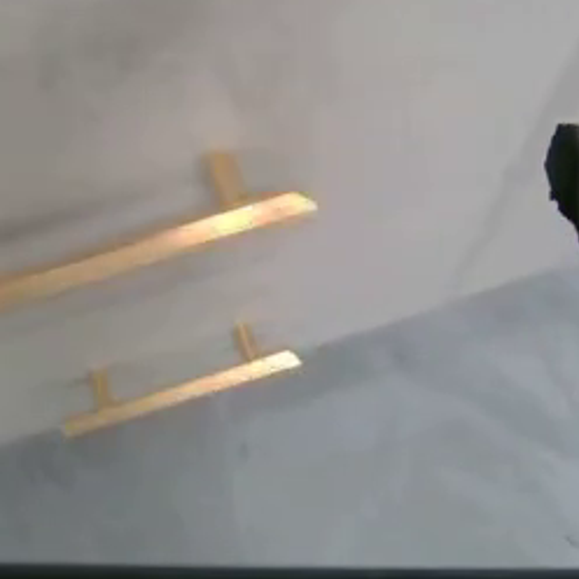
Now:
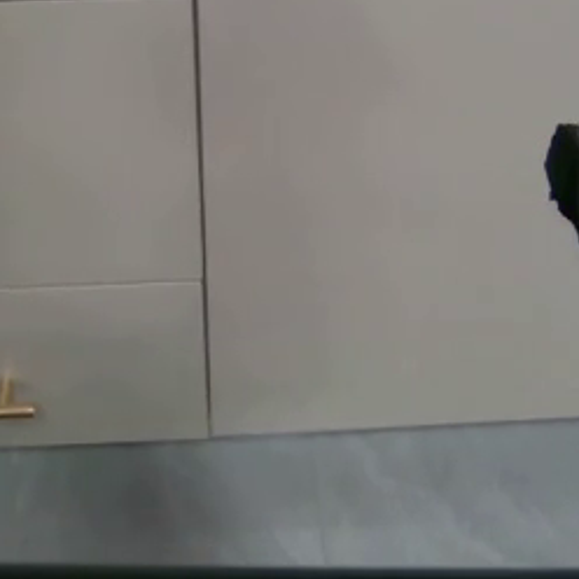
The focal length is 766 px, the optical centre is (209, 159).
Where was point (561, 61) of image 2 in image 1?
out of view
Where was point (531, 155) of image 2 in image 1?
out of view
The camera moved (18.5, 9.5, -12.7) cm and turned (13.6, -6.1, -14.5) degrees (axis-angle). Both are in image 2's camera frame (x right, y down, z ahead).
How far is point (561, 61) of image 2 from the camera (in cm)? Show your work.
Match in image 1: out of view, so can't triangulate
Depth: about 44.2 cm
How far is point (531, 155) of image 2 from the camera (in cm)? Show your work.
Match in image 1: out of view, so can't triangulate
Depth: about 49.8 cm
